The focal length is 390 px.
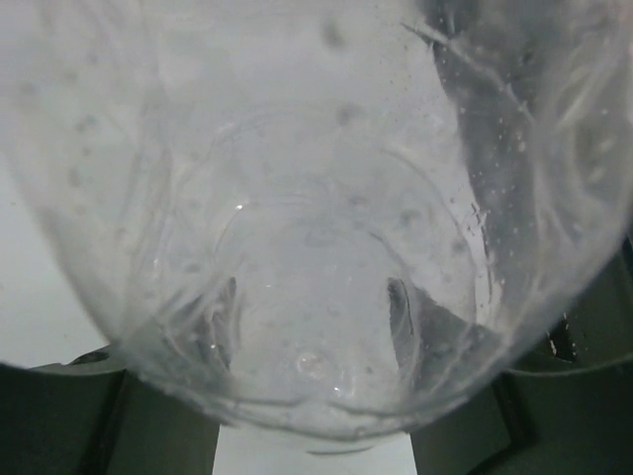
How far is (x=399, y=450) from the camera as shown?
10.60 inches

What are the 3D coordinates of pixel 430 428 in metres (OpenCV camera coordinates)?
(0.028, 0.050, 0.097)

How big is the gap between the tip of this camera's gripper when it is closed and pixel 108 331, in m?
0.194

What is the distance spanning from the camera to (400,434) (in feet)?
0.882

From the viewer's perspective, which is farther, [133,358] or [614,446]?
[133,358]

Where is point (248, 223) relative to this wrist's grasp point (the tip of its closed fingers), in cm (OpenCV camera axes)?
(-4.8, -2.5, 11.7)

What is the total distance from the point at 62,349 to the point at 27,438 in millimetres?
261

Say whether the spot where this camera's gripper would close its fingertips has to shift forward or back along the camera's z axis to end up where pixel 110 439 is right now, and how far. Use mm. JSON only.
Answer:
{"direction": "back", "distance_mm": 90}

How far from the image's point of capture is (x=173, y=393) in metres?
0.084

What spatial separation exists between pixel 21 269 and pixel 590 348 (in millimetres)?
405

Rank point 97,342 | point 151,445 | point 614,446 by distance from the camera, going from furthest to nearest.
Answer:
1. point 97,342
2. point 151,445
3. point 614,446

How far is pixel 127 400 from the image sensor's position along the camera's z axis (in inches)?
2.47

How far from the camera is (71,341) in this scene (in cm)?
25.9

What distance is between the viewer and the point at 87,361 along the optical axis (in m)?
0.074

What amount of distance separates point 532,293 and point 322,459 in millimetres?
191

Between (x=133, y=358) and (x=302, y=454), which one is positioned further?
(x=302, y=454)

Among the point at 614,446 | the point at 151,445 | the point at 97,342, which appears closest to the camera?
the point at 614,446

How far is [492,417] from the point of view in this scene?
0.063m

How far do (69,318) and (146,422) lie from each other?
0.780ft

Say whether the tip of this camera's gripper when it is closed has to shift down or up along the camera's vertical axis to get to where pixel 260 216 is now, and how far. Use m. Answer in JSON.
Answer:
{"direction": "up", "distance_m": 0.030}

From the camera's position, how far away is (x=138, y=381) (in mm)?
67

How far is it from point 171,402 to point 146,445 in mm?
12

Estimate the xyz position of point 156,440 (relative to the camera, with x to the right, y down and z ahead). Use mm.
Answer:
(-32, 41, 74)

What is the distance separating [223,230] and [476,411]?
221mm

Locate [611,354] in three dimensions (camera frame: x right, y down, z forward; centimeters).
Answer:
(20.9, 8.7, 27.2)

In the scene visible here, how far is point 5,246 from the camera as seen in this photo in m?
0.261
